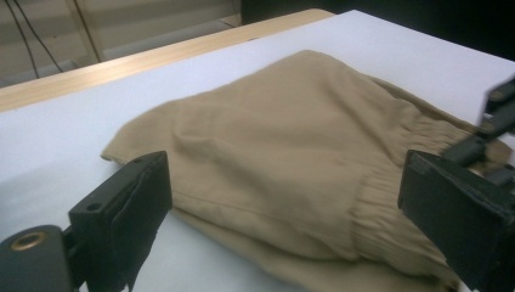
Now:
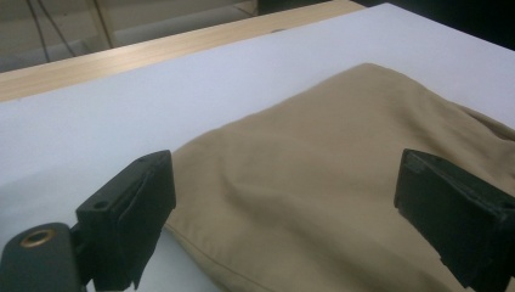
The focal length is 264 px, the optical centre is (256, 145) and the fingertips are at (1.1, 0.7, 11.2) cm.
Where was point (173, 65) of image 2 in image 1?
[155, 72]
